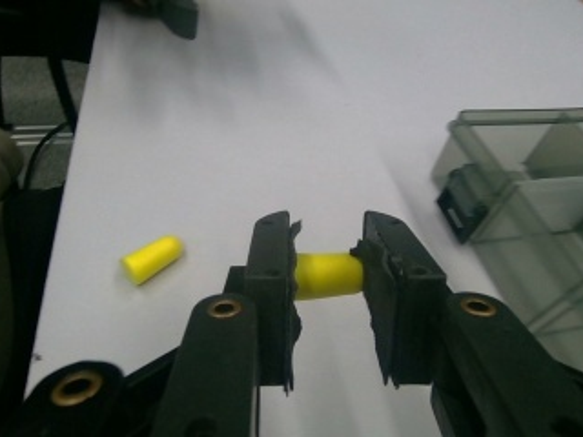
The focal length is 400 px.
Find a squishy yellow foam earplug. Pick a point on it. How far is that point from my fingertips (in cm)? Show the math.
Where the fingertips would meet: at (323, 241), depth ≈ 11.2 cm
Squishy yellow foam earplug: at (161, 252), depth ≈ 16.1 cm
Ahead = object depth - fingertip depth = 16.1 - 11.2 = 4.9 cm
Right of the fingertips ≈ -6.2 cm
Down from the fingertips ≈ 0.7 cm
Total distance = √(ahead² + right² + down²) = √(4.9² + (-6.2)² + 0.7²) = 7.9 cm
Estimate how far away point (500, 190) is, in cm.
16.4
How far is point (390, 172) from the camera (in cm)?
22.3
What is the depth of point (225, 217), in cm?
18.9
